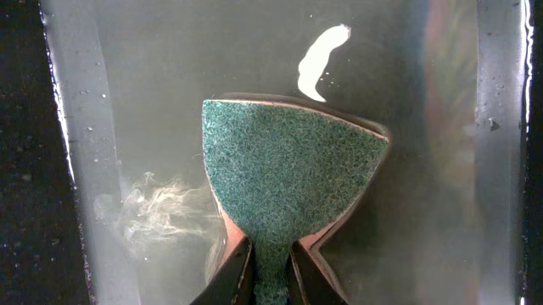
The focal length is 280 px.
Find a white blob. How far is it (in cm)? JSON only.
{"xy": [321, 59], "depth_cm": 9.8}
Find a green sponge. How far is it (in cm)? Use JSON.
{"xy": [288, 161], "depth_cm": 8.2}
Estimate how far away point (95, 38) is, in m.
0.11
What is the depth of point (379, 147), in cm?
8.4
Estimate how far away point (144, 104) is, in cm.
10.8
